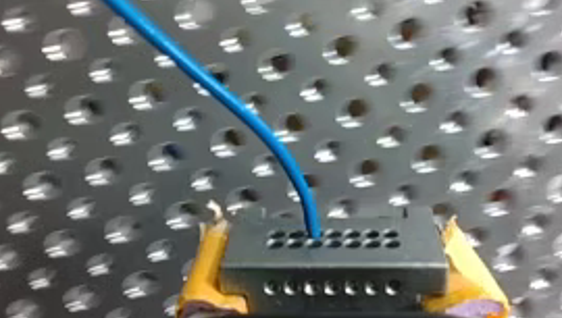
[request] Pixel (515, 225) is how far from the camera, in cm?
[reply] 20.1 centimetres
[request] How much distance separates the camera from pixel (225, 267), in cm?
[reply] 11.9 centimetres
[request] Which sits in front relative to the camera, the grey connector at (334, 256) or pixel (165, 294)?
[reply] the grey connector at (334, 256)
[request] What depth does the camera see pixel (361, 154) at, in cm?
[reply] 19.7 centimetres
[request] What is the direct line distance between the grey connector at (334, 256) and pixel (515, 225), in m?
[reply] 0.106 metres
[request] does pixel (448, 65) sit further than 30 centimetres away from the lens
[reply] no
